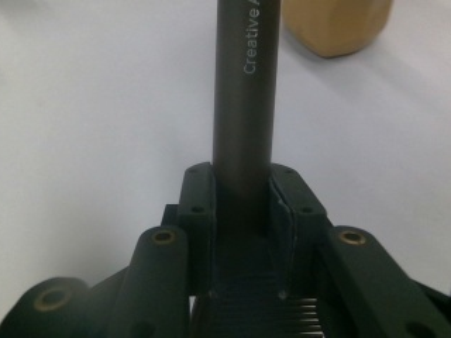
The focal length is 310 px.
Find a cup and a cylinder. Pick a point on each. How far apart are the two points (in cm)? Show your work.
Cup: pixel (337, 23), depth ≈ 21.7 cm
Cylinder: pixel (244, 92), depth ≈ 7.2 cm
Difference across the image ≈ 11.9 cm
Depth difference = 21.7 - 7.2 = 14.5 cm
Straight-line distance = √(difference across the image² + depth difference²) = √(11.9² + 14.5²) = 18.8 cm
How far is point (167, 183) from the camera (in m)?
0.21
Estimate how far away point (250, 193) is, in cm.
8.3
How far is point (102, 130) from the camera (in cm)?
24.1
